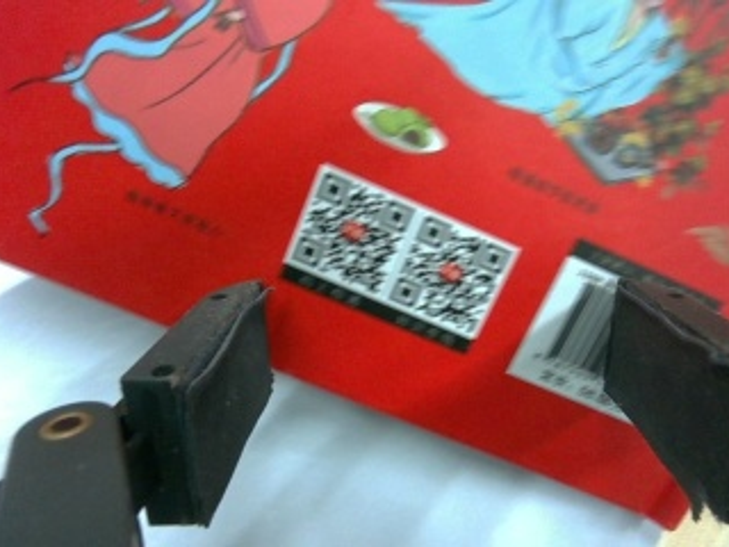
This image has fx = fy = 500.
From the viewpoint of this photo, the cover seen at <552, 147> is 87 mm away.
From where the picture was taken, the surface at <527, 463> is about 100 mm away.
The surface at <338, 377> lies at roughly 100 mm from the camera.
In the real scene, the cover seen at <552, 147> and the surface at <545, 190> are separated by 8 mm, point to point.
